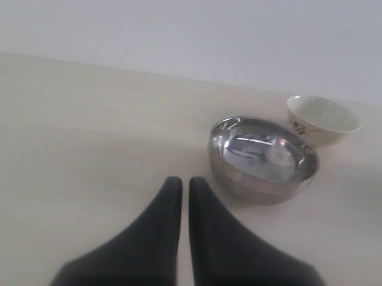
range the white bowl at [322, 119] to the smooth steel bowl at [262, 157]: 20.5 centimeters
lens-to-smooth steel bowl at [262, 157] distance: 41.8 centimeters
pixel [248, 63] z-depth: 66.1 centimeters
